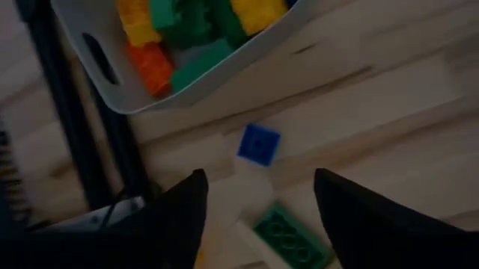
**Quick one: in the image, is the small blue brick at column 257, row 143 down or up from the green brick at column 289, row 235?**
Up

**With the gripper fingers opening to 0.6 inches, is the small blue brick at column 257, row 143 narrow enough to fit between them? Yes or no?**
No

